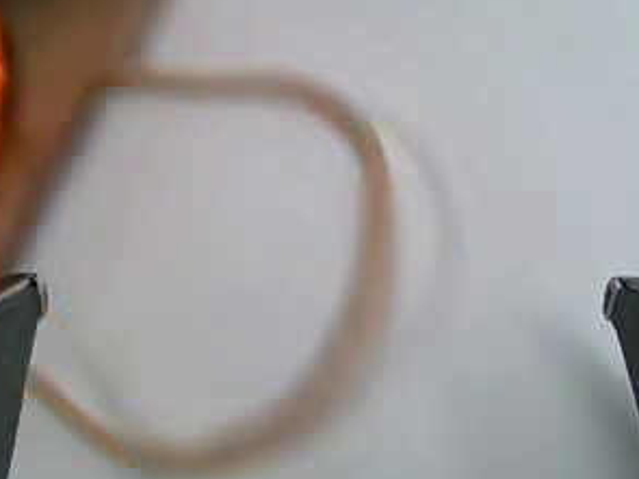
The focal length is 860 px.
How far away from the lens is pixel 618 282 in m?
0.103

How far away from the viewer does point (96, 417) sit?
0.512 feet

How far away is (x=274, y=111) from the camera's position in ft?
0.552

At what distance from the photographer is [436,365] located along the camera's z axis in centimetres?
13.3

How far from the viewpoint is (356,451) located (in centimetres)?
13.2

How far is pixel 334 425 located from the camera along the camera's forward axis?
0.447ft

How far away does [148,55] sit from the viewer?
189 millimetres

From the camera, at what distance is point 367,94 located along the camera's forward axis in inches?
6.28

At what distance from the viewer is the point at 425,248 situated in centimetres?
14.2
